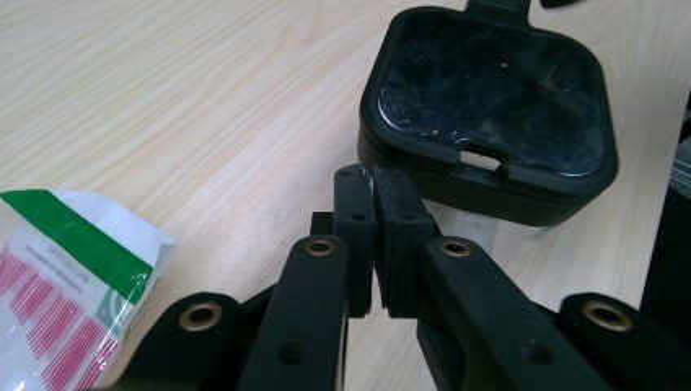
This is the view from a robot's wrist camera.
The range from the camera to the point at (163, 225) is 6.9 in.
The range from the camera to the point at (217, 116) is 8.5 in.
The range from the camera to the point at (326, 285) is 2.5 in.
The range from the camera to the point at (59, 369) is 4.1 in.
